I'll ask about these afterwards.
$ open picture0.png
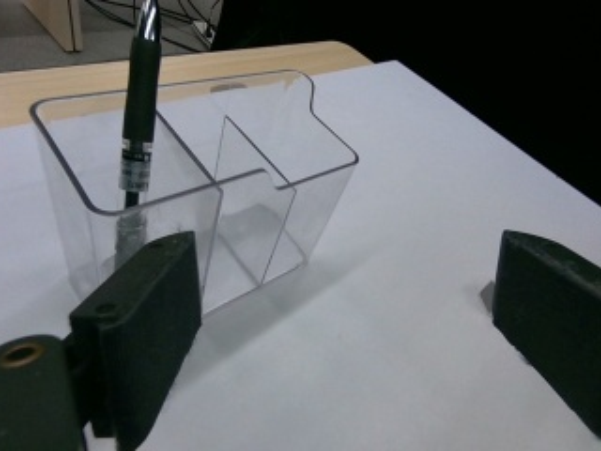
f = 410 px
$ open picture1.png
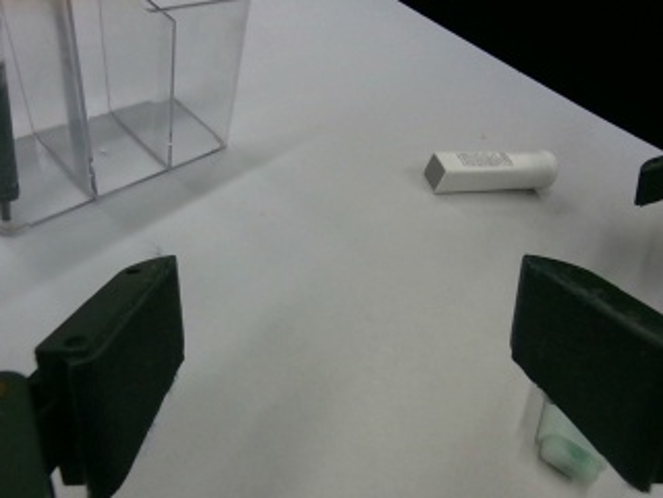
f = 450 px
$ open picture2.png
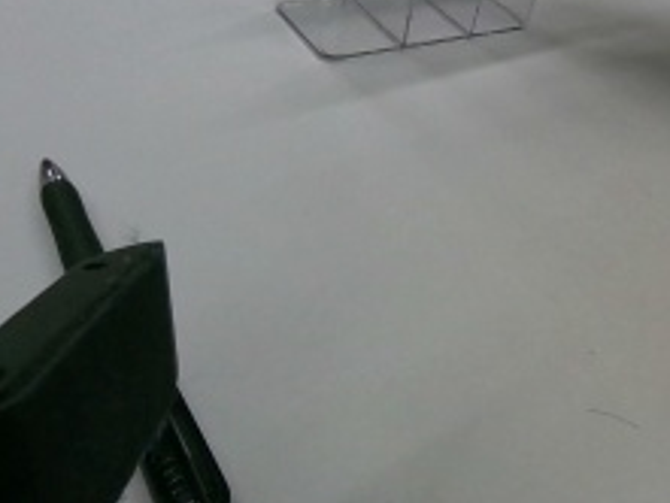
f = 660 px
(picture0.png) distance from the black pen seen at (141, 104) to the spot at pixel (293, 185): 68 mm
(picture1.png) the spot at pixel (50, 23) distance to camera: 141 mm
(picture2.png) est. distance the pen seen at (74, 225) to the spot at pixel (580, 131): 208 mm
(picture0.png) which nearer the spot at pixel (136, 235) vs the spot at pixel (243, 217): the spot at pixel (136, 235)
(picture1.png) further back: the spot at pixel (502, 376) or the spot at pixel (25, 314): the spot at pixel (502, 376)
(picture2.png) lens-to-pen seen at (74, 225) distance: 203 mm
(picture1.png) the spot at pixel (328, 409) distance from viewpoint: 177 mm
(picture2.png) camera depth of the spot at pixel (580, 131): 283 mm
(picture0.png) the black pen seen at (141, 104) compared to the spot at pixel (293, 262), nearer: the black pen seen at (141, 104)
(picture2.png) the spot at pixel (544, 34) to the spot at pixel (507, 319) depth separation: 144 mm
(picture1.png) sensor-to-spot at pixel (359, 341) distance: 202 mm
